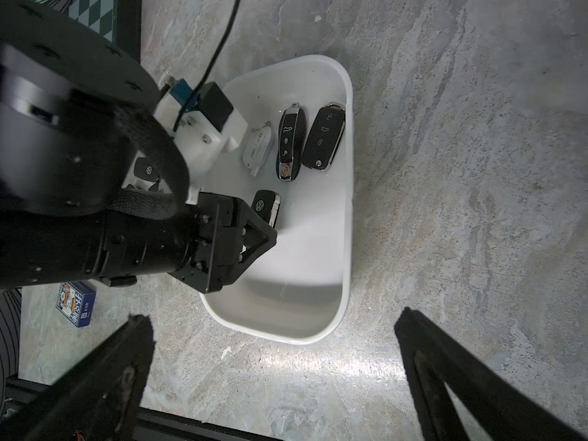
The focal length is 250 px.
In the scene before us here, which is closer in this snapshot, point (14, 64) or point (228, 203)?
point (14, 64)

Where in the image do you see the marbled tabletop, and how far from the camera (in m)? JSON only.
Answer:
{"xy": [471, 191], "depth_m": 0.240}

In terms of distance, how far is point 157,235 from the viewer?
6.34 inches

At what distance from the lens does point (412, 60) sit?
0.276m

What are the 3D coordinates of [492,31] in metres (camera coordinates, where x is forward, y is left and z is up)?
(0.253, -0.189, 0.170)

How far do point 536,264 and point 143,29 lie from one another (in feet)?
2.255

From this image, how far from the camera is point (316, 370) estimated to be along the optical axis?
267 mm

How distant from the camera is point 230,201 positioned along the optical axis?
0.597 feet

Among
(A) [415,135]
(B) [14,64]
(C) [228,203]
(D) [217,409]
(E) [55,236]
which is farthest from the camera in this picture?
(D) [217,409]

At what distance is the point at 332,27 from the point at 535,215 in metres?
0.290

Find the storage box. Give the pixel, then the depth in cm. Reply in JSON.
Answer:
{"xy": [315, 248], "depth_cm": 28.4}

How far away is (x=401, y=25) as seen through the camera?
0.286m

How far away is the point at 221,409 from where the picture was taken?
30.1cm

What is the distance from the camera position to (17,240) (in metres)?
0.103

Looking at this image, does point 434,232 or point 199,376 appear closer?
point 434,232

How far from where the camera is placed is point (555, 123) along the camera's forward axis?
226mm

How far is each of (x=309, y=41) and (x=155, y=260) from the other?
1.044 ft

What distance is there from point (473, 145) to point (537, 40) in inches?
3.90

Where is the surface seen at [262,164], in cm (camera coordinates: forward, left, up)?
(32.7, 4.3, 7.0)
